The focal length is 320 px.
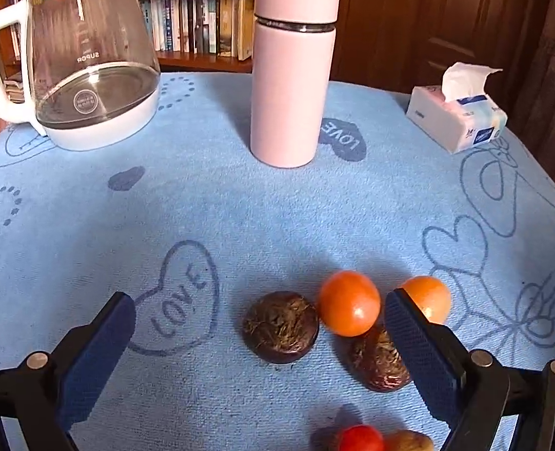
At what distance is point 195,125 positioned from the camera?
30.8 centimetres

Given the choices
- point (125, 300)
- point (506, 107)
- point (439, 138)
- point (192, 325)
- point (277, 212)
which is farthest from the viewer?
point (506, 107)

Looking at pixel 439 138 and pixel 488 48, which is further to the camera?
pixel 488 48

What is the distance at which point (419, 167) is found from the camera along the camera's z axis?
11.69 inches

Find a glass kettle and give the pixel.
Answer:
(82, 55)

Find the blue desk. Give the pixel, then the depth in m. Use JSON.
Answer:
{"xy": [56, 254], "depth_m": 0.185}

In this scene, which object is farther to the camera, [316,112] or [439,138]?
[439,138]

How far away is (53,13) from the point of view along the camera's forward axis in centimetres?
17.7

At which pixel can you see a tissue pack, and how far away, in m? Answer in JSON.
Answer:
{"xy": [460, 116], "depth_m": 0.301}

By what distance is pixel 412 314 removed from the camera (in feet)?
0.310

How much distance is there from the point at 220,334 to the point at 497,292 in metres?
0.210

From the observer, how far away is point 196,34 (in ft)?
2.973

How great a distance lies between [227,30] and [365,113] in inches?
29.49

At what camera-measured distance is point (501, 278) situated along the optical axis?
0.212m

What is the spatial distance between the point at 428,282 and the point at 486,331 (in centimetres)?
7.4

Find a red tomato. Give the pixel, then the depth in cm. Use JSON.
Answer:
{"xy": [357, 447], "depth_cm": 11.9}

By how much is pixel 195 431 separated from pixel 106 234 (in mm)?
147

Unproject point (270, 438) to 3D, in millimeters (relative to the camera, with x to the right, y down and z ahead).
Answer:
(-2, 110, 136)

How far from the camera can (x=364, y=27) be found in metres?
0.887

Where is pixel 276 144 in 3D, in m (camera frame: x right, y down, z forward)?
(0.000, -0.069, 0.262)

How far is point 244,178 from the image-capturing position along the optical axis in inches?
10.26

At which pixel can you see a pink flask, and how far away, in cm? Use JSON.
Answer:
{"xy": [292, 70], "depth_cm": 21.0}
